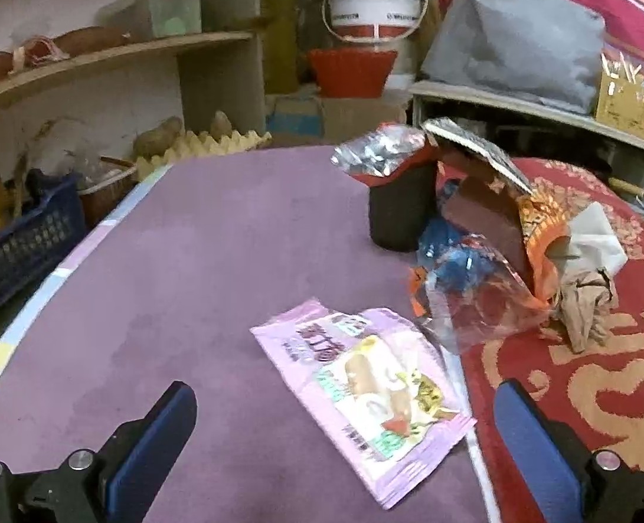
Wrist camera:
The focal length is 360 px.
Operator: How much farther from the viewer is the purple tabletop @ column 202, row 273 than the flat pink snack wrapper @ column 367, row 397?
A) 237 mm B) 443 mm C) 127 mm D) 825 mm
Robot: C
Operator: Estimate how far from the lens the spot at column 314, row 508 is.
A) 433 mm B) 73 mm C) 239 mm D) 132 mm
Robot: D
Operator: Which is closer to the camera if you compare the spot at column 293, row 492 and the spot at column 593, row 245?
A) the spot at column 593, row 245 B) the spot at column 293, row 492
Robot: B
